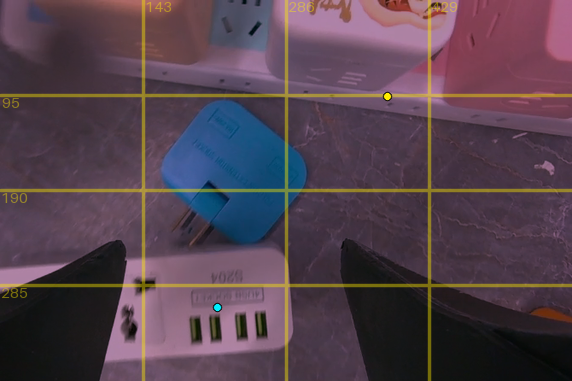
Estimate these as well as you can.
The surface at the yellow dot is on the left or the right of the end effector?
Right.
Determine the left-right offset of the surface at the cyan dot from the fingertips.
Left: 7 mm.
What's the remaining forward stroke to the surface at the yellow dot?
66 mm.
